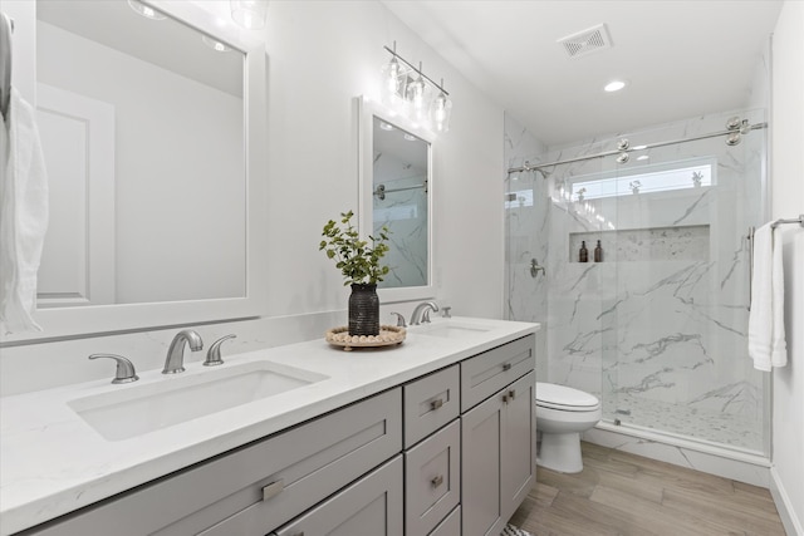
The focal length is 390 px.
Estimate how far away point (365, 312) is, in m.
1.42
